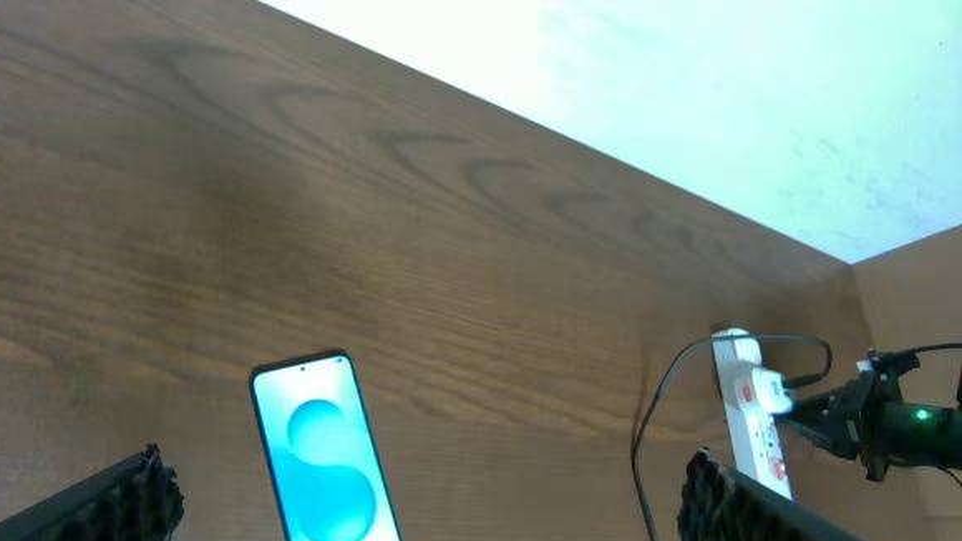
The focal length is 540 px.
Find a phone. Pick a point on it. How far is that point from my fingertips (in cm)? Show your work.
Where the fingertips would meet: pixel (429, 490), depth ~ 9.5 cm
Phone: pixel (334, 500), depth ~ 36.6 cm
Forward = object depth - fingertip depth = 36.6 - 9.5 = 27.1 cm
Right of the fingertips ~ -6.8 cm
Down from the fingertips ~ 10.3 cm
Total distance = sqrt(forward**2 + right**2 + down**2) = sqrt(27.1**2 + (-6.8)**2 + 10.3**2) = 29.8 cm
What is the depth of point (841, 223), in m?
0.817
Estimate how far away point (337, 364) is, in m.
0.400
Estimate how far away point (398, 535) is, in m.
0.385
